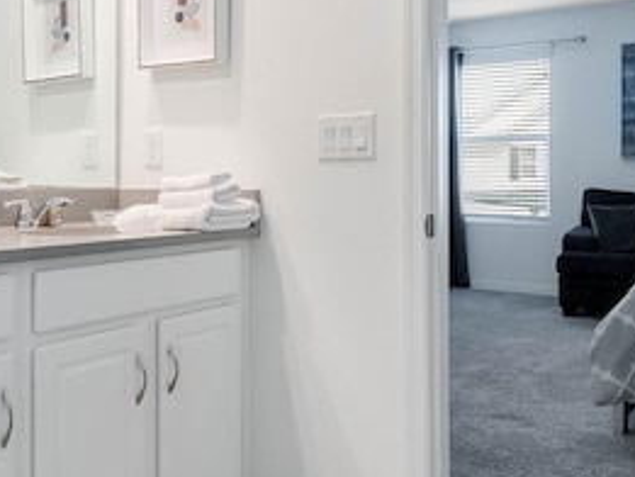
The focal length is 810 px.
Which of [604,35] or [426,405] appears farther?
[604,35]

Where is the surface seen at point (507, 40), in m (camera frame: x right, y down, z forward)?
(1.56, -1.68, 7.01)

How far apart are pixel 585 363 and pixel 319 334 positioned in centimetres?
291

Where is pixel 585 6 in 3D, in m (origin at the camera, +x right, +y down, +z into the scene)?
(2.07, -1.84, 6.63)

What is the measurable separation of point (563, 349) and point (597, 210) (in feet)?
5.18

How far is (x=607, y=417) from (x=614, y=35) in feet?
12.9

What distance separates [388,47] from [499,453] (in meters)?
1.74

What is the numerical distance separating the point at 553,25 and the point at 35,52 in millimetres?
5427

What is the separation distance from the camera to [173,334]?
197 cm

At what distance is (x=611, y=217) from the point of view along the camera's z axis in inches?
242

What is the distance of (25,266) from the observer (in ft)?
5.11

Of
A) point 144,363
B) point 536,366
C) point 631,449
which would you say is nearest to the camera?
point 144,363

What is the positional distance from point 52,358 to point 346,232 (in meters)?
0.82

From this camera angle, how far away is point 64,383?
5.42 ft

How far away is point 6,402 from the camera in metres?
1.52

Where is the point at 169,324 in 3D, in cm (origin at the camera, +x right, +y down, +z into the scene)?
(-37, 21, 195)

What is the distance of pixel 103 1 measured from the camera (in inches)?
95.3

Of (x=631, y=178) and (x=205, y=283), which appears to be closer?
(x=205, y=283)

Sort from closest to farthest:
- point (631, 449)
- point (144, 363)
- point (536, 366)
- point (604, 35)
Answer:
point (144, 363)
point (631, 449)
point (536, 366)
point (604, 35)

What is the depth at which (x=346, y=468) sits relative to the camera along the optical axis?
2.13m

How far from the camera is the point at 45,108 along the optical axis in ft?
7.60

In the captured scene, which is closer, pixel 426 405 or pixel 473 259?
pixel 426 405

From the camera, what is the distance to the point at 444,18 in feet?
6.68
